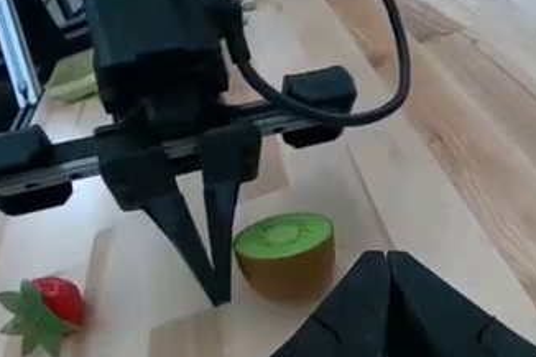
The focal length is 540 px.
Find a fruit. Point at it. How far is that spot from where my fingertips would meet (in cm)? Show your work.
Where the fingertips would meet: pixel (388, 273), depth ≈ 10.9 cm
Fruit: pixel (45, 305), depth ≈ 27.3 cm
Ahead = object depth − fingertip depth = 27.3 − 10.9 = 16.4 cm
Right of the fingertips ≈ -16.0 cm
Down from the fingertips ≈ 4.5 cm
Distance = √(ahead² + right² + down²) = √(16.4² + (-16.0)² + 4.5²) = 23.3 cm
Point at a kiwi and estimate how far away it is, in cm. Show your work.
Position in the image: (286, 245)
Edge pixels: (235, 256), (334, 256)
Size in pixels = 334 − 235 = 99 px
Physical size ≈ 4.5 cm
Depth = focal length × physical size / size in pixels = 540 × 4.5 / 99 = 24.5 cm
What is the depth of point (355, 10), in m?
0.521
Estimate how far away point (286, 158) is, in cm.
36.1
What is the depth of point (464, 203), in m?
0.283
